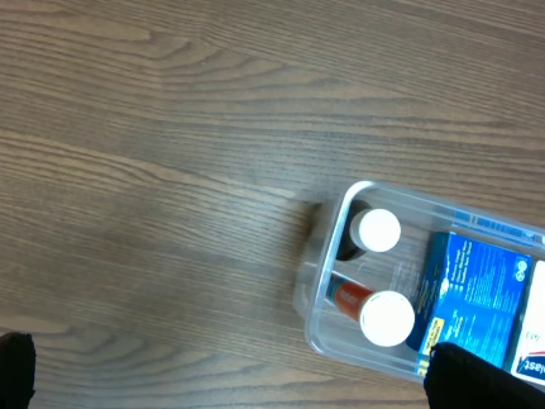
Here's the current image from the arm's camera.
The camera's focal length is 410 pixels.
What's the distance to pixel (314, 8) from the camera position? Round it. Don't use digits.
forty-one centimetres
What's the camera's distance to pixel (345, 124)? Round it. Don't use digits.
forty-one centimetres
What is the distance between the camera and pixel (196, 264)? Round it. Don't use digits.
thirty-eight centimetres
